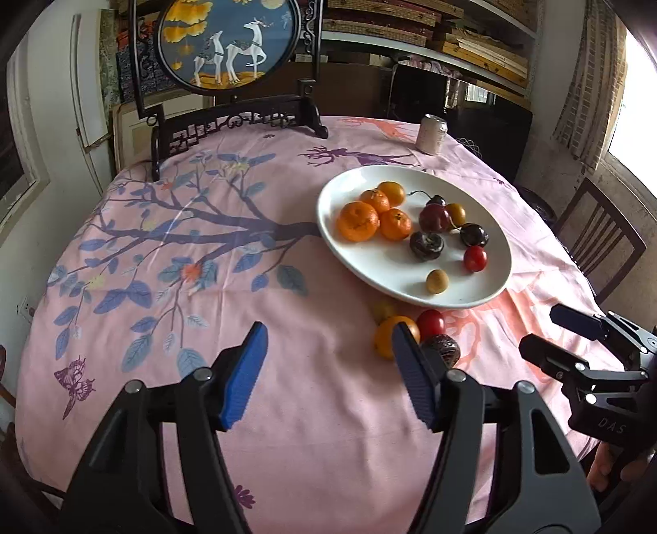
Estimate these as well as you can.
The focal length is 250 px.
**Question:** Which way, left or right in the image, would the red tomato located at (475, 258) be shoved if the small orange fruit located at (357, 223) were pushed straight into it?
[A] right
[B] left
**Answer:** A

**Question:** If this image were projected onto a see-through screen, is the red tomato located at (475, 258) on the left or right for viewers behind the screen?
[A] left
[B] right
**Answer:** A

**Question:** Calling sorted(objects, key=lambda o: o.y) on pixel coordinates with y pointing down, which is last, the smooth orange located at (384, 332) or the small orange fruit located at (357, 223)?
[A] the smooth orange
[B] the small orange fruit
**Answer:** A

